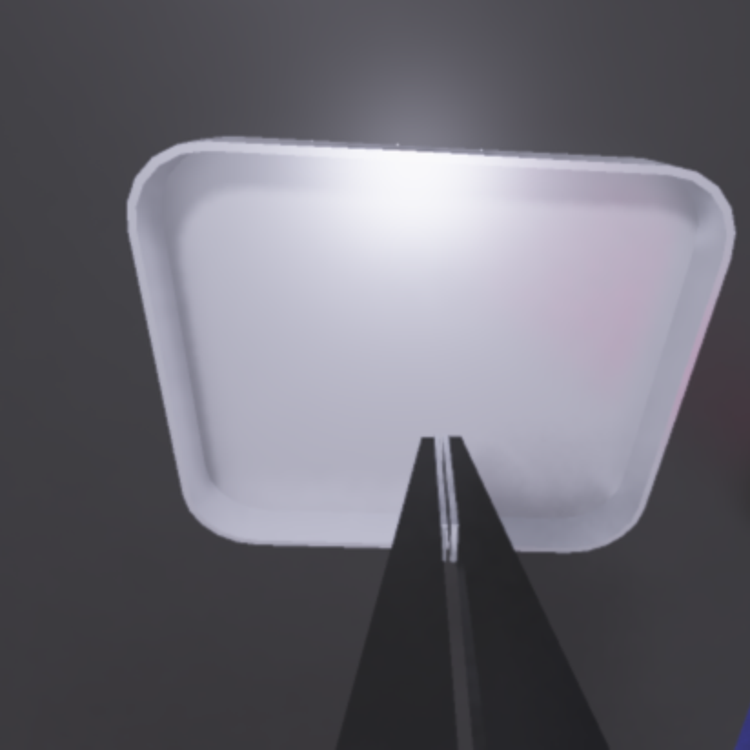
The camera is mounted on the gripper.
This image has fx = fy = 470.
In the end effector's frame, what is the left/right and up/down move toward the tray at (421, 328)? Reply in plain English.
Answer: Needs 5 mm left and 6 mm up to point at the tray.
Quick one: fingertip distance to the surface at (243, 119)? Reply in plain English.
Answer: Distance is 156 mm.
how far ahead of the gripper tips is the tray along its axis
Reply in plain English.
Answer: Estimated 84 mm.
Relative to the gripper, how far over to the left or right is the surface at (24, 26)? Reply in plain English.
Answer: My estimate is 159 mm left.
Distance from the jaw tips to the surface at (24, 26) along the approach axis? Reply in plain English.
Answer: Close to 84 mm.
Please tell me if, in the camera image, the end effector must shift up or down to be aimed at the surface at (24, 26). Reply in plain English.
Answer: In the picture, up.
